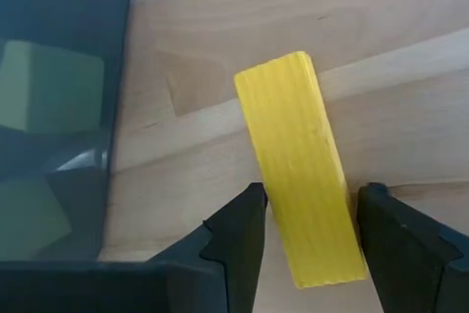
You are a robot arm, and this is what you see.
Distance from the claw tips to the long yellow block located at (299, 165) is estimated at 1.7 cm.
